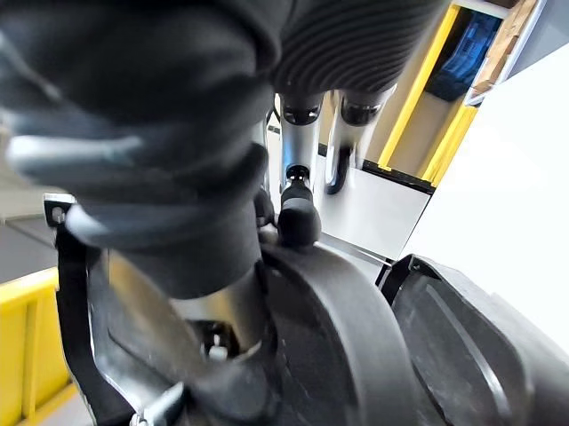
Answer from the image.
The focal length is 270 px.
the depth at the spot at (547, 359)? Depth: 11.2 cm.
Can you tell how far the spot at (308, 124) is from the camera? The depth is 13.0 cm.
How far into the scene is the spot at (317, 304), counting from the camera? Estimated at 7.3 cm.
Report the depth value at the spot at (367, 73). The spot at (367, 73) sits about 7.1 cm away.
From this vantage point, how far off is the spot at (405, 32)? Estimated at 6.3 cm.
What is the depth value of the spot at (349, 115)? About 10.9 cm from the camera.
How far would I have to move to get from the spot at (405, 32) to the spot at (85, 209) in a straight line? 8.5 cm or so.
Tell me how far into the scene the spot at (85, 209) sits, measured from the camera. Close to 6.2 cm.
